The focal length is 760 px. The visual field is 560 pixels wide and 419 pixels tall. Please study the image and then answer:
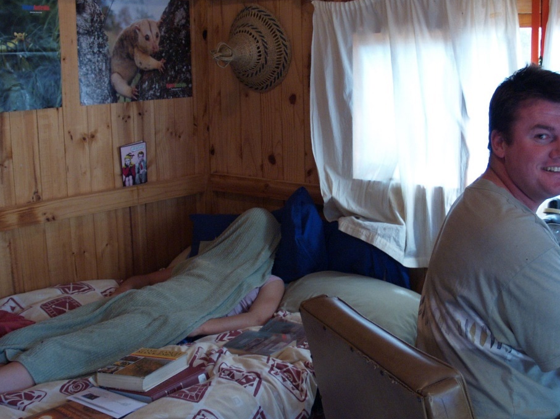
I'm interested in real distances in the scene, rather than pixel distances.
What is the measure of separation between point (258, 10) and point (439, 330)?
224 cm

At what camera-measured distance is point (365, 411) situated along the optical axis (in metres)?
1.52

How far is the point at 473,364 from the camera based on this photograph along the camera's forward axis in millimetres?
1583

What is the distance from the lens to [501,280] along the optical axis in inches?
60.1

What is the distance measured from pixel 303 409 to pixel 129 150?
1.71 meters

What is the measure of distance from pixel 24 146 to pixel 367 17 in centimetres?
148

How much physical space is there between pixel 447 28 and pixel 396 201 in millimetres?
702

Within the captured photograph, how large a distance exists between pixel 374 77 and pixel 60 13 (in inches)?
51.5

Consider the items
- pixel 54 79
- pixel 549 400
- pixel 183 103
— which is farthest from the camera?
pixel 183 103

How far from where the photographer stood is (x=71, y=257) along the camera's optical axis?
11.1ft

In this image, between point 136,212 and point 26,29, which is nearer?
point 26,29

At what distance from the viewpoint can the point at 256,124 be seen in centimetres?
369

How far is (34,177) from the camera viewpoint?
3193 millimetres

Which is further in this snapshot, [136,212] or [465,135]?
[136,212]

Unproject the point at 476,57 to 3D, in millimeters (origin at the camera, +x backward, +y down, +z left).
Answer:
(-2752, -547, -708)

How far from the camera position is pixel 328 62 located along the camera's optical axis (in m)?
3.21

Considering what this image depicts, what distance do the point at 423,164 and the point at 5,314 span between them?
1668 mm

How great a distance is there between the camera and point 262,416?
218cm

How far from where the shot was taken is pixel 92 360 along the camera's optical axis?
250 cm

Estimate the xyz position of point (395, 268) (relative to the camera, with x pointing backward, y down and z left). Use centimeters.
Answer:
(-304, 24, -46)

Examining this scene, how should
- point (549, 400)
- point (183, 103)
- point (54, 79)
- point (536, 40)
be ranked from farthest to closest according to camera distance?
point (183, 103)
point (54, 79)
point (536, 40)
point (549, 400)

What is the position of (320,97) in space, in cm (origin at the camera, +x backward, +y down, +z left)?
(-327, -48, -17)

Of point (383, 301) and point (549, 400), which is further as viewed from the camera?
point (383, 301)
